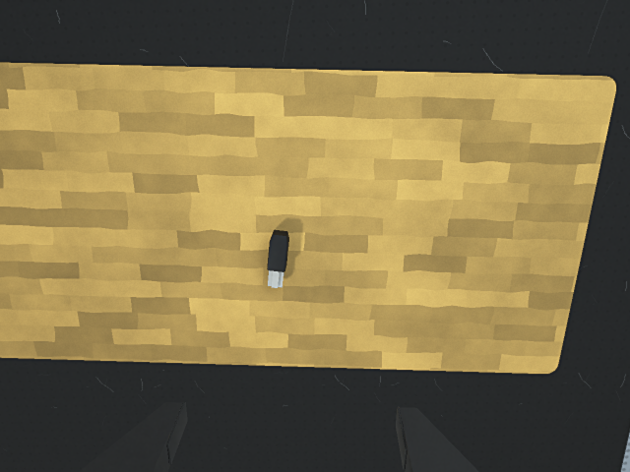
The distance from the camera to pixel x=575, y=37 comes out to three hundred thirty-nine millimetres.
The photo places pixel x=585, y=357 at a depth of four hundred twenty-three millimetres.
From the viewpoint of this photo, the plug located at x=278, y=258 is three hundred eighty-five millimetres away.
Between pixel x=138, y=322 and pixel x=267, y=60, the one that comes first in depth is pixel x=267, y=60.
